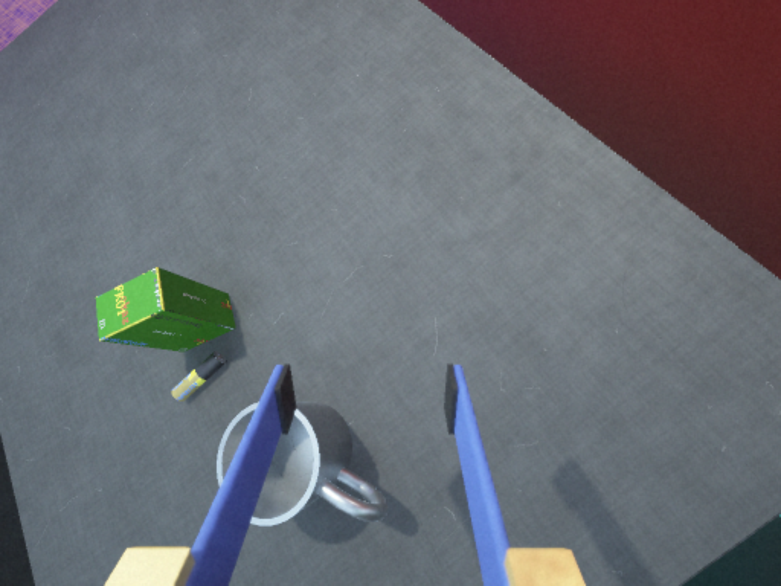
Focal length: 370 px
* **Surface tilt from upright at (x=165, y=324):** 0 deg
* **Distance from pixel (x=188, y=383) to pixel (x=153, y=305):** 0.088 meters
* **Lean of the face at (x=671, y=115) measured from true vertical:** 0 deg
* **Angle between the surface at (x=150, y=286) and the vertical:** 89 deg
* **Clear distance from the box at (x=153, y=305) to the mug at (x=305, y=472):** 0.090 meters
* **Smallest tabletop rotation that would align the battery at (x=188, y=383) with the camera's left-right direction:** 40 deg
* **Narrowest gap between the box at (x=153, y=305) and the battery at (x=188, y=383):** 0.015 meters
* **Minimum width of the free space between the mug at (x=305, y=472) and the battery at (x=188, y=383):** 0.073 meters
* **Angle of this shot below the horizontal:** 69 deg
